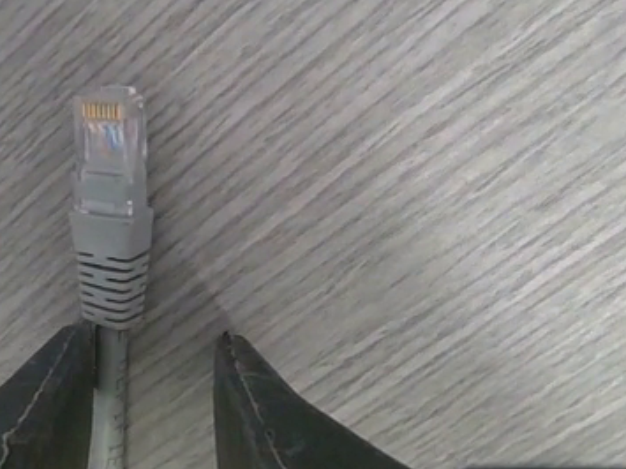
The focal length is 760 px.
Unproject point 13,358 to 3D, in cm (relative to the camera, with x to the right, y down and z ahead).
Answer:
(-6.2, 2.6, 14.8)

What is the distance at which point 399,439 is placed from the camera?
0.516 ft

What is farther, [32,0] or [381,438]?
[381,438]

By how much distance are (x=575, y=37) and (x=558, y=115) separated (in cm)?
1.3

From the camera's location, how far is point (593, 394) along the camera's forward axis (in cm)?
15.8

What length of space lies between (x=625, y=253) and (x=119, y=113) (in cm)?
9.6

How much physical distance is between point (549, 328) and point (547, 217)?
2.1 centimetres

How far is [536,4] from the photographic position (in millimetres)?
143

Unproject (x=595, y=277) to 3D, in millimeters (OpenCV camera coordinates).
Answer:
(51, 8, 154)

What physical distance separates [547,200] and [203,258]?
0.064 m

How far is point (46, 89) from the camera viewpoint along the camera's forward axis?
0.139 m

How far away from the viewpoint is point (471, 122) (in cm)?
14.6

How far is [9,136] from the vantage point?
14.0cm

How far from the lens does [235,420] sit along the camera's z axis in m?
0.098

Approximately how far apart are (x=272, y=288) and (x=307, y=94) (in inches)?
1.47

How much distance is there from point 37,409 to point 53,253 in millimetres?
55

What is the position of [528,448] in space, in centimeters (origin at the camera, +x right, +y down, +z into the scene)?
(4.1, 4.2, 15.9)

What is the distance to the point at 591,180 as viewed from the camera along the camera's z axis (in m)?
0.150

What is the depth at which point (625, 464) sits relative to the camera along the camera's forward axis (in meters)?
0.161
